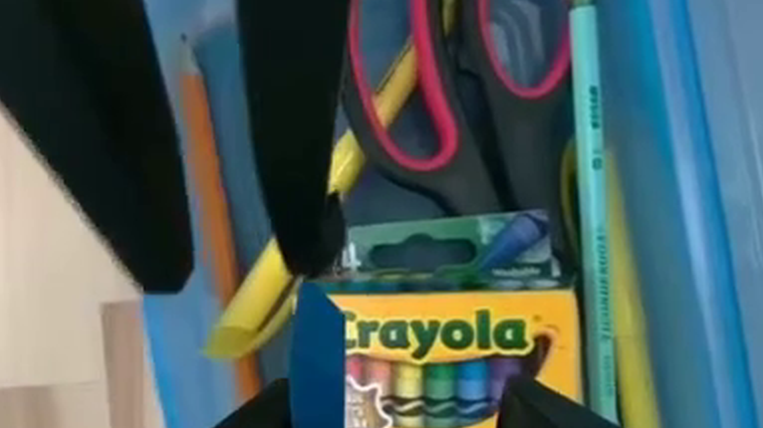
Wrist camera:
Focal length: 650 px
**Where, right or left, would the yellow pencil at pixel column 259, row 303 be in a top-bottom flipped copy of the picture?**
Left

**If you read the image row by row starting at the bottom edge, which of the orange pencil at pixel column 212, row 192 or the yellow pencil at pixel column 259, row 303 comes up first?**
The yellow pencil

